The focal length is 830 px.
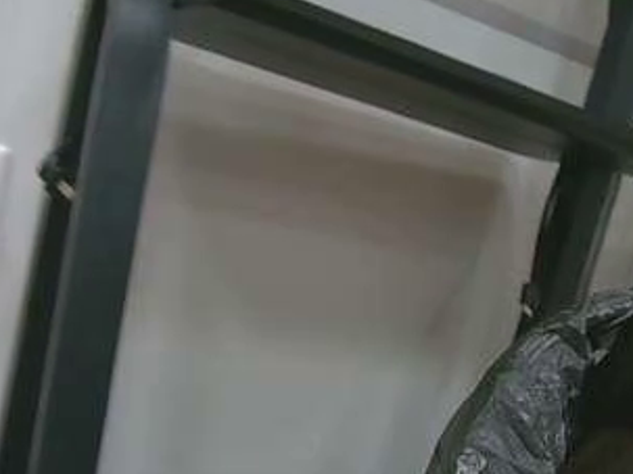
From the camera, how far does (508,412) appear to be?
21.0cm

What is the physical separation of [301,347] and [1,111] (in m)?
0.384

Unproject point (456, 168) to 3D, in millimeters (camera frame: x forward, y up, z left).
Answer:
(961, 79, -164)

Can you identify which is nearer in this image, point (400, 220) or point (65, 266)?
point (65, 266)

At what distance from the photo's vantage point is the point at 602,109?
88.4cm

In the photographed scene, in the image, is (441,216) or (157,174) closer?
(157,174)

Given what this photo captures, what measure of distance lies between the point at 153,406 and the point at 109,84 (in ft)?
1.400

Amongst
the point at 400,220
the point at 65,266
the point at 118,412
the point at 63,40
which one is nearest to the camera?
the point at 65,266

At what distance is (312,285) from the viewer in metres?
0.920

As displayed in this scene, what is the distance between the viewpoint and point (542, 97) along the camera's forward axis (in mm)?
621

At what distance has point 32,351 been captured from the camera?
68.8 centimetres

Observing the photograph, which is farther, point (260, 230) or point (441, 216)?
point (441, 216)

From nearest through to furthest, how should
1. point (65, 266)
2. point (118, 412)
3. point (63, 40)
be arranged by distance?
1. point (65, 266)
2. point (63, 40)
3. point (118, 412)

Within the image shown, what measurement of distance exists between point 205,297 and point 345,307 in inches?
6.38

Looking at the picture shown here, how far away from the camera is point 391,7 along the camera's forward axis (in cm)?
90.2

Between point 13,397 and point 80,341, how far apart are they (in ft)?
0.620

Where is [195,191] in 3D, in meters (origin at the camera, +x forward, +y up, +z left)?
(0.858, 0.044, 0.120)

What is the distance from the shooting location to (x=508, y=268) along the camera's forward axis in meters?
1.011

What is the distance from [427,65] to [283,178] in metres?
0.326

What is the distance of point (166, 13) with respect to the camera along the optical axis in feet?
1.903

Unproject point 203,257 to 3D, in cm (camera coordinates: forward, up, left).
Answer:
(87.2, -2.4, 11.5)

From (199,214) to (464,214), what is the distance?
0.315 metres

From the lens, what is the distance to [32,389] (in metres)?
0.690
